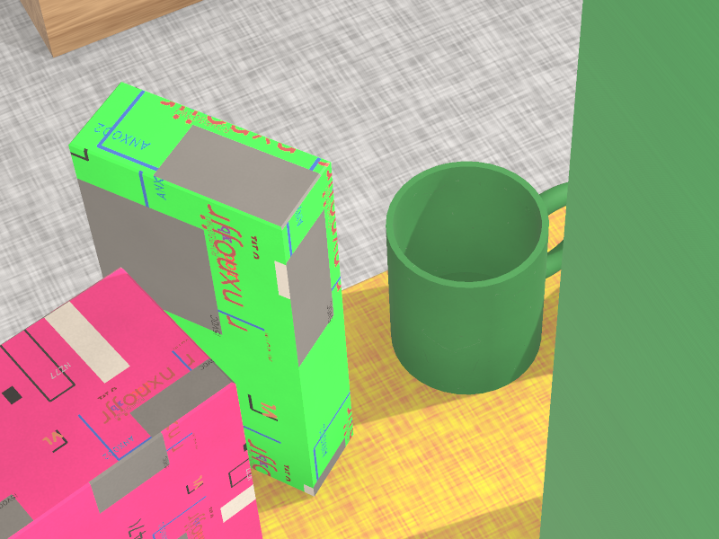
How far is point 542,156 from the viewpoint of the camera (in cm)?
199.3

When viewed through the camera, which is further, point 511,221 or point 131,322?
point 511,221

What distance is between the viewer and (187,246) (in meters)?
0.649

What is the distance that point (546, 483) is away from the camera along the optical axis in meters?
0.669

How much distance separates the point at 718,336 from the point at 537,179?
1.511 meters

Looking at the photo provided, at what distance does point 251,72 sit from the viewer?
6.867ft

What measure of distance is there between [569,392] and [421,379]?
18.6 centimetres

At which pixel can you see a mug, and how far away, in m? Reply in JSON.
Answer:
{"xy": [469, 245], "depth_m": 0.803}

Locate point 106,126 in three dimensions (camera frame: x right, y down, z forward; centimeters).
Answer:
(-9.2, -5.2, 64.1)

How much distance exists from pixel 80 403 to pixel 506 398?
299 millimetres

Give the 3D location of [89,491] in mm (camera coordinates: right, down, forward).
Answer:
(-78, 64, 506)

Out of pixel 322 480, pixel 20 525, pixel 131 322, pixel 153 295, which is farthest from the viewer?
pixel 322 480

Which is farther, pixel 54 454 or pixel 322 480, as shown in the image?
pixel 322 480

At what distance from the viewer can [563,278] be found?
56.7cm

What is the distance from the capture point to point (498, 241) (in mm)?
794

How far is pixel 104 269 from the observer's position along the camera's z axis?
0.694m

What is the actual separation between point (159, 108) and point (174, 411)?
164 millimetres

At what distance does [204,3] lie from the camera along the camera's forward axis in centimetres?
216.8
